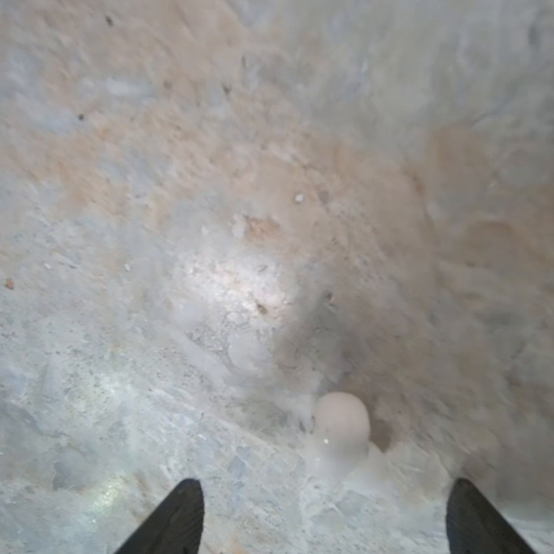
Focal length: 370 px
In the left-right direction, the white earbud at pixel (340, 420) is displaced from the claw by 0.5 cm right.
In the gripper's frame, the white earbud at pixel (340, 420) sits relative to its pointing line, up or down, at 1.5 cm up.
